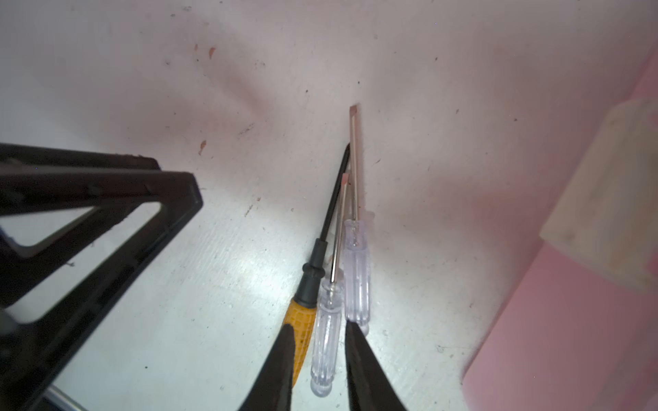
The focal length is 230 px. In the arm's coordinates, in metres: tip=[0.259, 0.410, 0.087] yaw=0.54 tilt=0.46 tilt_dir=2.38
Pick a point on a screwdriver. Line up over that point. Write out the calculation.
Screwdriver: at (300, 314)
Where the gripper would land: (326, 280)
Offset right in the picture ~ -0.016 m
Offset up in the picture ~ -0.017 m
Picture right, in the arm's axes = (cos(yaw), sin(yaw)) = (cos(0.54), sin(0.54)) = (0.858, 0.514)
Picture up, in the arm's axes = (-sin(yaw), cos(yaw)) = (-0.514, 0.858)
Move = offset right * picture right + offset up * picture up = -0.016 * (0.858, 0.514) + (-0.017) * (-0.514, 0.858) = (-0.005, -0.023) m
Goal = tip + move = (0.259, 0.410) + (-0.005, -0.023) = (0.254, 0.387) m
Distance to move = sqrt((-0.005)**2 + (-0.023)**2) = 0.024 m
Lined up to begin with (within 0.02 m)? 0.024 >= 0.02, so no
